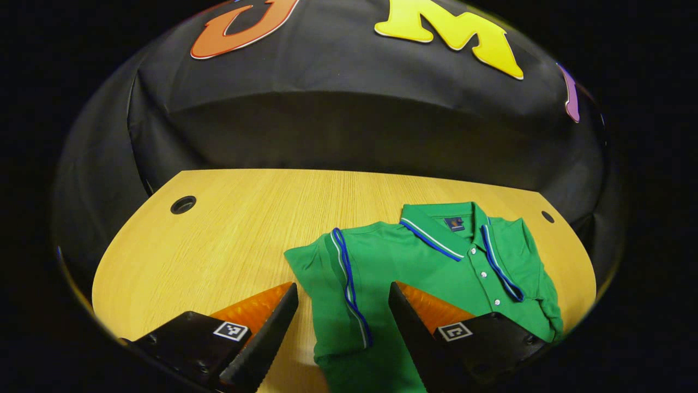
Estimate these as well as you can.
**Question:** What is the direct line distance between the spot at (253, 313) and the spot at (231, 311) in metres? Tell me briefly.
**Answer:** Approximately 0.014 m.

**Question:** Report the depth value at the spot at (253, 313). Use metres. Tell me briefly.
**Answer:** 0.068 m, roughly.

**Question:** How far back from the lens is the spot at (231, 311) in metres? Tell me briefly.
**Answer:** I'd estimate 0.062 m.

